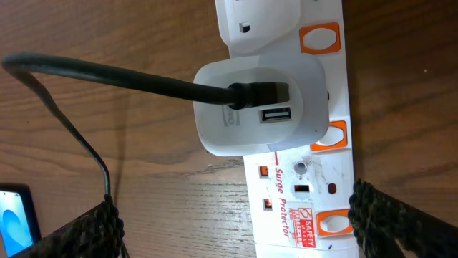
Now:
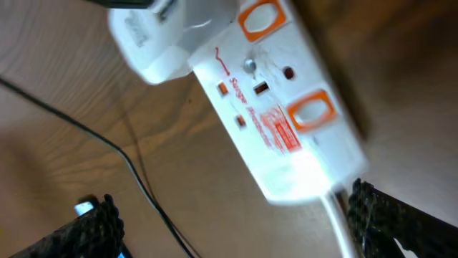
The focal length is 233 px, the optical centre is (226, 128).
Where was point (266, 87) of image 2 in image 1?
[307, 190]
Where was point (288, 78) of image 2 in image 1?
[330, 192]
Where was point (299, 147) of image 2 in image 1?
[313, 248]
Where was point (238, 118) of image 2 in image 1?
[267, 201]
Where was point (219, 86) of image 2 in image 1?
[261, 167]
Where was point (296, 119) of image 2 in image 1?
[321, 226]
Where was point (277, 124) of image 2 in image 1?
[302, 223]
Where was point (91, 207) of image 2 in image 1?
[19, 200]
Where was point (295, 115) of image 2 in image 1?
[322, 223]
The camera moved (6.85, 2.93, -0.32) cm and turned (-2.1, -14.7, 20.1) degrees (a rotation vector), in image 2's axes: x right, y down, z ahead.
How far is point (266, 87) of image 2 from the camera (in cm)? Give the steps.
Same point in image 1: (307, 190)
Lens distortion: small
Corrected for the turn = (307, 190) rotated by (2.1, 14.7, -20.1) degrees = (399, 142)
Disparity in x = 399 − 266 = 133 px
Pixels from centre = 399 − 226 = 173 px
Depth = (focal length × move right − pixels from centre × move ahead) ÷ disparity = (233 × 6.85 − 173 × (-0.32)) ÷ 133 = (1596.05 − (-55.36)) ÷ 133 = 1651.41 ÷ 133 = 12.4 cm
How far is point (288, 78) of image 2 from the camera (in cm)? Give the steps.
Same point in image 1: (330, 192)
Lens distortion: small
Corrected for the turn = (330, 192) rotated by (2.1, 14.7, -20.1) degrees = (429, 136)
Disparity in x = 429 − 288 = 141 px
Pixels from centre = 429 − 226 = 203 px
Depth = (focal length × move right − pixels from centre × move ahead) ÷ disparity = (233 × 6.85 − 203 × (-0.32)) ÷ 141 = (1596.05 − (-64.96)) ÷ 141 = 1661.01 ÷ 141 = 11.8 cm
